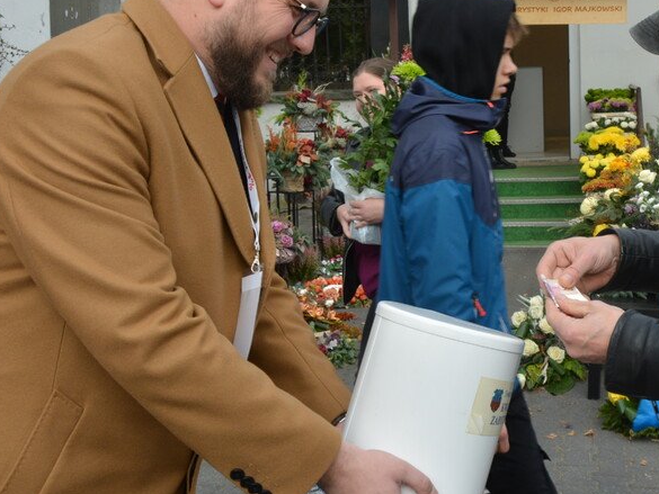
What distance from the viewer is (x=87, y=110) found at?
159 cm

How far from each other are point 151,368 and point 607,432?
14.7ft

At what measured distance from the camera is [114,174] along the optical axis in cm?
160

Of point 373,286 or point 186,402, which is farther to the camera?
point 373,286

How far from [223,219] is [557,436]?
4.17 m

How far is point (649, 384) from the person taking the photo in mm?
1707

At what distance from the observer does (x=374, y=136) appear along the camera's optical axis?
182 inches

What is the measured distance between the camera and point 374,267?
427cm

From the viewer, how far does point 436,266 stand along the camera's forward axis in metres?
2.91

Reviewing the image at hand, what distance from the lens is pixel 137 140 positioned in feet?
5.42

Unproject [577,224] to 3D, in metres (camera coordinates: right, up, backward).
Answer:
(2.06, 0.19, -8.24)

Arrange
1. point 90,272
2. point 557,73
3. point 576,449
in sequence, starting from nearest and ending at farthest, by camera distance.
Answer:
point 90,272, point 576,449, point 557,73

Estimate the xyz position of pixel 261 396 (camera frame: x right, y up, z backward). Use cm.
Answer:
(-11, -24, -168)

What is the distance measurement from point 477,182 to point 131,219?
165 cm

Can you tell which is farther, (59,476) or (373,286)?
(373,286)

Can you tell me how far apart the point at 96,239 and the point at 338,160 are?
10.4 feet

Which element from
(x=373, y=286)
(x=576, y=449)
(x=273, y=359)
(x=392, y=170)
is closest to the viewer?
(x=273, y=359)

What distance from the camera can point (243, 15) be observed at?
186 cm

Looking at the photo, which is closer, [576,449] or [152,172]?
[152,172]

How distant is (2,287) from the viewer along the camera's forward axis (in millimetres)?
1699

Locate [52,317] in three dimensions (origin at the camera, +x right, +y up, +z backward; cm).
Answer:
(-44, -11, -167)

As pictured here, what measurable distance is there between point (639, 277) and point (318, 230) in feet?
24.7

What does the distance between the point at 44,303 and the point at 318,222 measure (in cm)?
798
